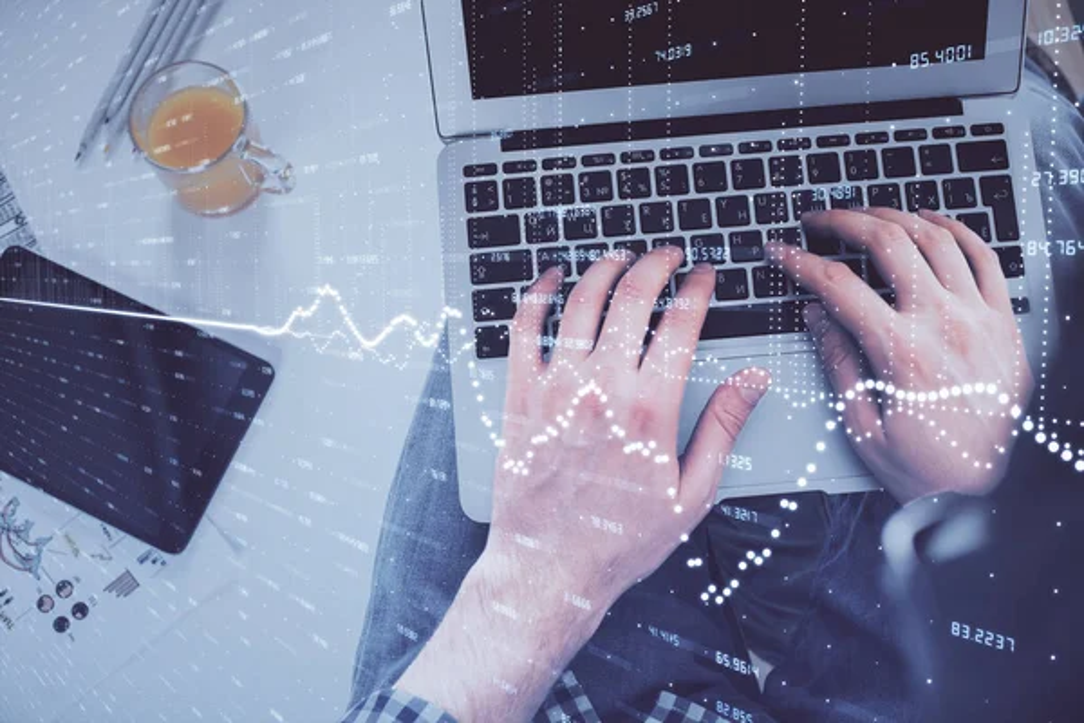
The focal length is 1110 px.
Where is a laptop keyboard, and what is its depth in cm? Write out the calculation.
Location: (723, 215)
Edge pixels: (468, 243), (1010, 183)
Apparent size = sqrt((1010 - 468)^2 + (243 - 183)^2) = 545 px
Physical size ≈ 27.5 cm
Distance = focal length * physical size / apparent size = 1110 * 27.5 / 545 = 56.0 cm
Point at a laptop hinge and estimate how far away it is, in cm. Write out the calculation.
Location: (732, 123)
Edge pixels: (501, 141), (960, 105)
Apparent size = sqrt((960 - 501)^2 + (141 - 105)^2) = 460 px
Physical size ≈ 23.5 cm
Distance = focal length * physical size / apparent size = 1110 * 23.5 / 460 = 56.7 cm
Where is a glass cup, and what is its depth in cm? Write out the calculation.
Location: (205, 140)
Edge pixels: (149, 78), (255, 199)
Apparent size = sqrt((255 - 149)^2 + (199 - 78)^2) = 161 px
Physical size ≈ 8.8 cm
Distance = focal length * physical size / apparent size = 1110 * 8.8 / 161 = 60.7 cm
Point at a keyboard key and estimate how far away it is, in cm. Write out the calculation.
Location: (752, 320)
Edge pixels: (701, 328), (801, 315)
Apparent size = sqrt((801 - 701)^2 + (328 - 315)^2) = 101 px
Physical size ≈ 5.0 cm
Distance = focal length * physical size / apparent size = 1110 * 5.0 / 101 = 55.0 cm
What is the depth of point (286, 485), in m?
0.60
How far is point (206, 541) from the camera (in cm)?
60.6
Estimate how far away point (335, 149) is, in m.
0.61
